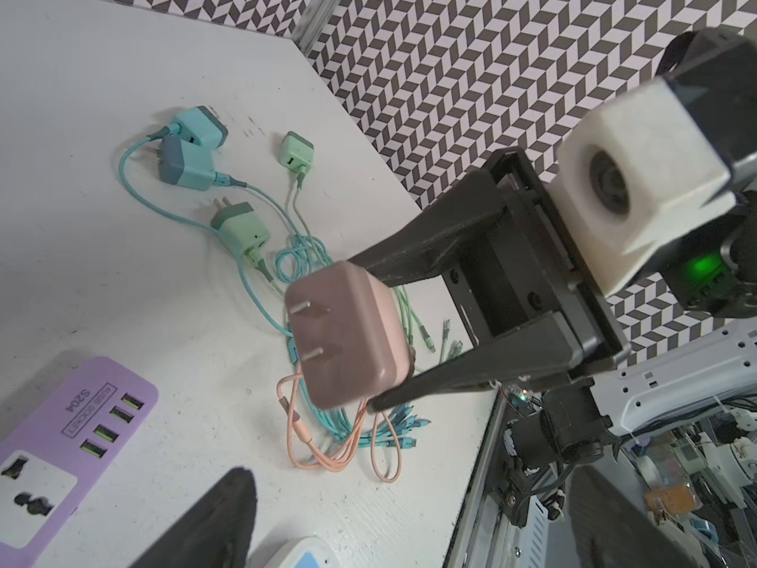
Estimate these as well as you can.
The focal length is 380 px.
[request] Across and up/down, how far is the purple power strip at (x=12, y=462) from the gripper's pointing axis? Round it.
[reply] left: 21 centimeters, down: 9 centimeters
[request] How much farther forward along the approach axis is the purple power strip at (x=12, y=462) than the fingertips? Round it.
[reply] 8 centimeters
